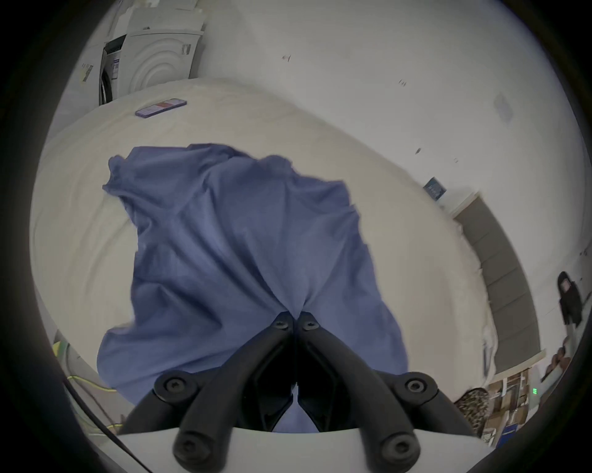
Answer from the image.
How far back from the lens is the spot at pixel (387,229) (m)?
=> 0.390
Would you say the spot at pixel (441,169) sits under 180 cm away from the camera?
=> yep
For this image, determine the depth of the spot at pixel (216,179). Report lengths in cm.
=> 22.6
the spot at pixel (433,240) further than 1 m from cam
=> nope
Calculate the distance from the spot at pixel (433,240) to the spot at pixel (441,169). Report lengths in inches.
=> 31.0
